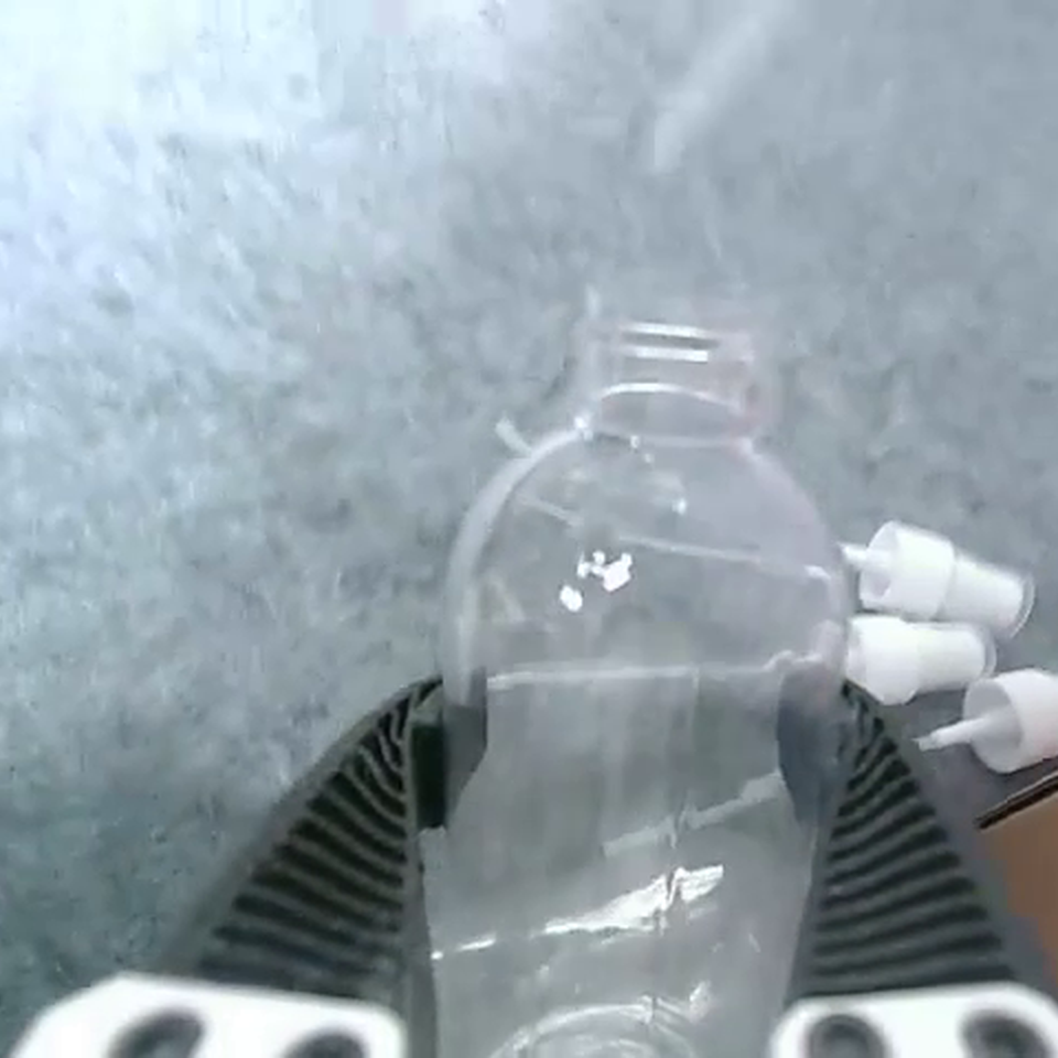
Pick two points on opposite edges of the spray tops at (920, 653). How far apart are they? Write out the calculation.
Real size ~ 1.9 cm
Opposite edges: (916, 694), (924, 622)
Size in pixels = sqrt((924 - 916)**2 + (694 - 622)**2) = 72 px
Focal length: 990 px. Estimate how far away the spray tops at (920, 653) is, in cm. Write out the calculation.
Depth = focal length * real size / size in pixels = 990 * 1.9 / 72 = 26.1 cm
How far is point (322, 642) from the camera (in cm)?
22.9
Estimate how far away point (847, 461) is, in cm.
28.6
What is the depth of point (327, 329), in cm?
27.0
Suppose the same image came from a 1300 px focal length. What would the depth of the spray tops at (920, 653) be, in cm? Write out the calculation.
Depth = focal length * real size / size in pixels = 1300 * 1.9 / 72 = 34.3 cm
